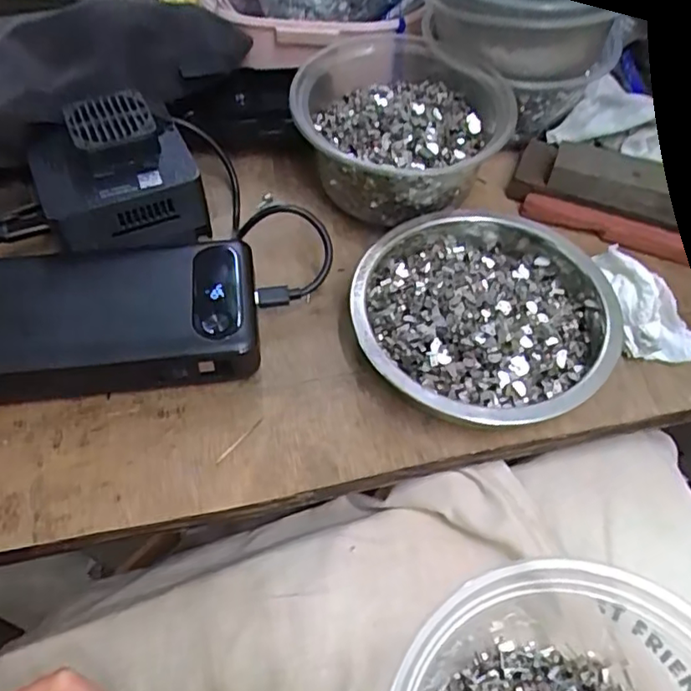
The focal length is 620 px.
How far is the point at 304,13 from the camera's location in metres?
0.370

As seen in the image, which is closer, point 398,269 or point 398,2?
point 398,269

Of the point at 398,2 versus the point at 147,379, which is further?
the point at 398,2

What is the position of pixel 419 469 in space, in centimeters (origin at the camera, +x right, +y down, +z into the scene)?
(3.3, 5.5, 27.7)

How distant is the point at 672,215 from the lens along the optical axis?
0.341 m

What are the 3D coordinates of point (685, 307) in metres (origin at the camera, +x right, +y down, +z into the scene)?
(0.180, -0.020, 0.329)

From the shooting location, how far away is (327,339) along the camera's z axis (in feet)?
1.021

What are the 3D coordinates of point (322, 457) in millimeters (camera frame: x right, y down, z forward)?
(-10, 49, 273)

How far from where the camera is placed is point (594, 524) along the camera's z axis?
298 mm

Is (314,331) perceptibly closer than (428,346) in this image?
No

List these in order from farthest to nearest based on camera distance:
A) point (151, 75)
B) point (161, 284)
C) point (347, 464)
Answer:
point (151, 75)
point (161, 284)
point (347, 464)

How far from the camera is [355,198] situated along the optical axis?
33.1 cm

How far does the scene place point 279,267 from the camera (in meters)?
0.345

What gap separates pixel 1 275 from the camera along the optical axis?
11.82 inches

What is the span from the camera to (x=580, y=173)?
0.338 metres

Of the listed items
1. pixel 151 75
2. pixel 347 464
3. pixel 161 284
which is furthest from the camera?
pixel 151 75

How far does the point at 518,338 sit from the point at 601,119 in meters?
0.167

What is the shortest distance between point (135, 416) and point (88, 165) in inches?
5.04

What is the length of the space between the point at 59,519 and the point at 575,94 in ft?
1.140

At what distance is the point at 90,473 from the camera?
0.267 m

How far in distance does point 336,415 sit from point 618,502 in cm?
14.7

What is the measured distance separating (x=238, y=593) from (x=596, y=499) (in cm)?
17.7

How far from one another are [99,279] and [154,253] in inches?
1.17
